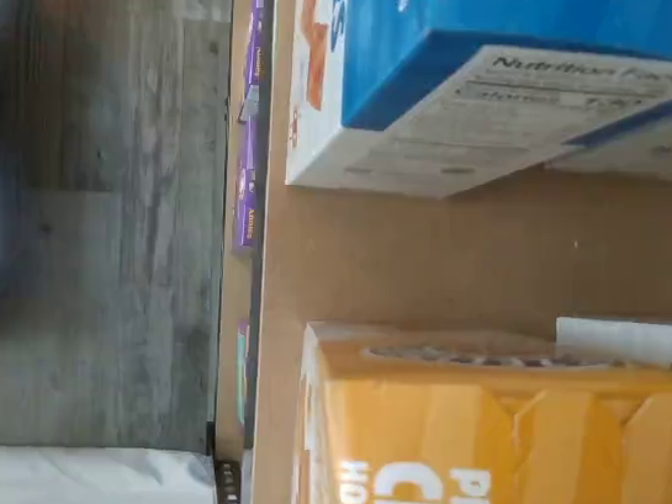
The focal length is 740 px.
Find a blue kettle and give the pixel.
I can't find the blue kettle in this picture.

